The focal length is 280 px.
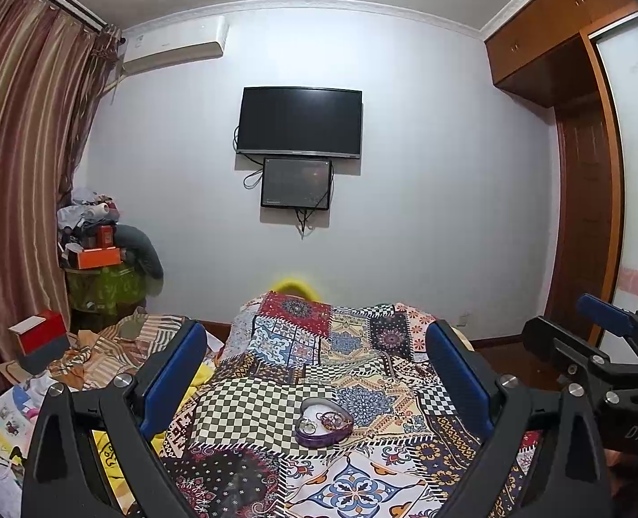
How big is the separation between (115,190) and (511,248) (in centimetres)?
293.1

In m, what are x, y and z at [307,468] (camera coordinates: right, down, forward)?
(-0.016, 0.311, 0.318)

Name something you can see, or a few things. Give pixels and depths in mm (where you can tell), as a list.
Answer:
- wooden wardrobe (592, 182)
- striped curtain (12, 182)
- purple heart-shaped jewelry box (323, 423): 409 mm
- TV (300, 122): 1447 mm
- red box (39, 338)
- cluttered green stand (101, 285): 1182 mm

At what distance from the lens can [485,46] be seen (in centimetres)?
138.5

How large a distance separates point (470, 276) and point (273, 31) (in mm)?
2196

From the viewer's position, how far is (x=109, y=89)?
1.384 meters

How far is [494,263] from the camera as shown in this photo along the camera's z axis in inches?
67.01

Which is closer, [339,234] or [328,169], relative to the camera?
[328,169]

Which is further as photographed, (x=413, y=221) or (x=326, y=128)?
(x=413, y=221)

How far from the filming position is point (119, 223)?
157.0 cm

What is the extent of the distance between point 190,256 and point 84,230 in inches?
29.31

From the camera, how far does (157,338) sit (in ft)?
3.194

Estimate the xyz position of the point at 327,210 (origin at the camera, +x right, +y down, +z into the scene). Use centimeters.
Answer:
(5.2, -28.9, 161.1)

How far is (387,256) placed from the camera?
65.88 inches

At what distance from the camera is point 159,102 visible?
1.442 meters

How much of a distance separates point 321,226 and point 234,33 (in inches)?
60.05

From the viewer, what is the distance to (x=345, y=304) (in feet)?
5.652

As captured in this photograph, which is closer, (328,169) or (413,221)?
(328,169)
